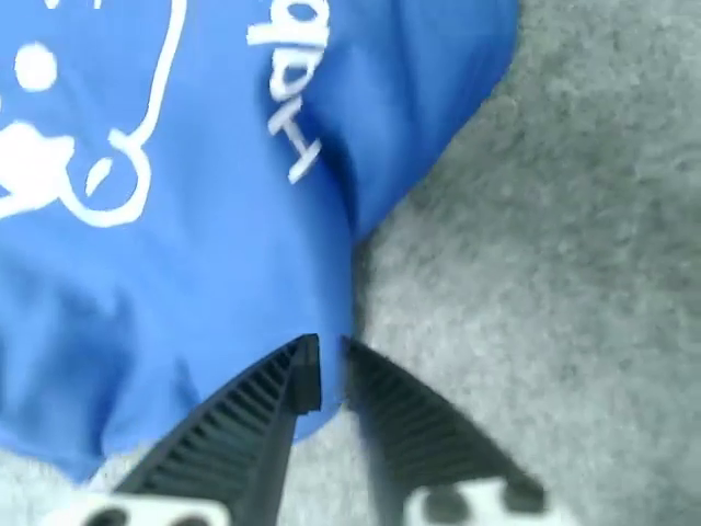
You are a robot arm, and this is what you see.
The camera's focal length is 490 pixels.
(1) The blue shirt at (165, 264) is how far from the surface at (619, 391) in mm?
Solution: 161mm
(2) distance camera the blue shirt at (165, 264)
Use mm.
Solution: 151mm
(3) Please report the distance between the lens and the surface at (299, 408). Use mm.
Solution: 123mm
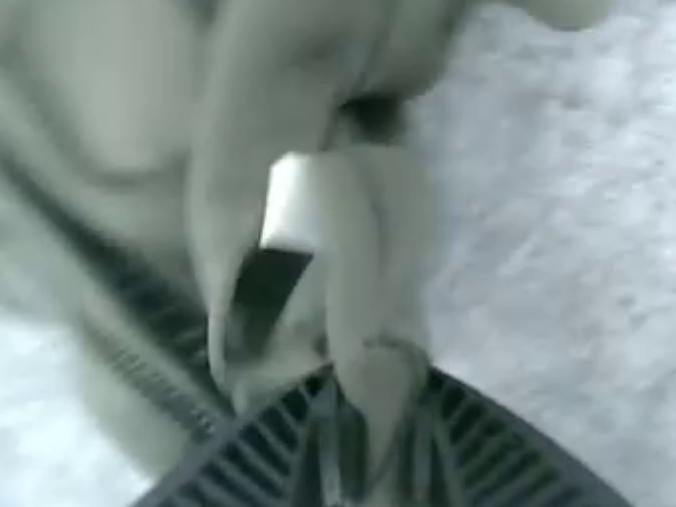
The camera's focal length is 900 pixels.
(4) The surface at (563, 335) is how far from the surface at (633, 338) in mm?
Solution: 18mm
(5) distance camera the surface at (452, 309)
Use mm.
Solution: 234mm
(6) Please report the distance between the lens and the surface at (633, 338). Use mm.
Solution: 227mm
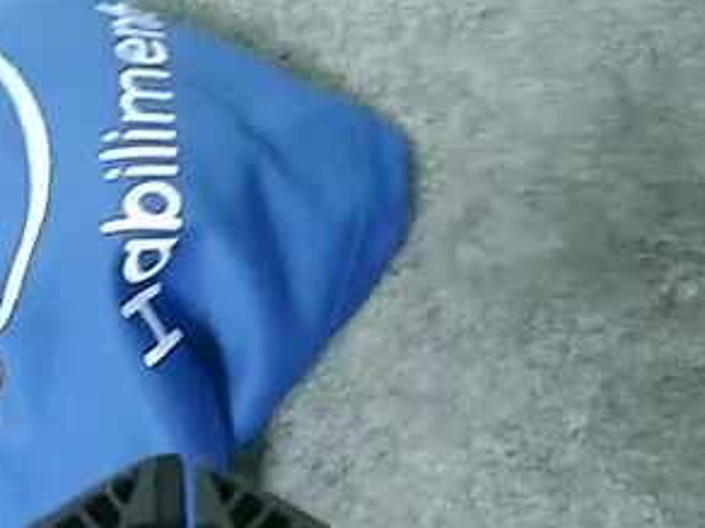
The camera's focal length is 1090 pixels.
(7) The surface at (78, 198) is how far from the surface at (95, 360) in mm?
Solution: 41mm
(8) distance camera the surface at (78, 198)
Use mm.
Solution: 270mm
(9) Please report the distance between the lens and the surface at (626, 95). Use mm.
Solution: 327mm
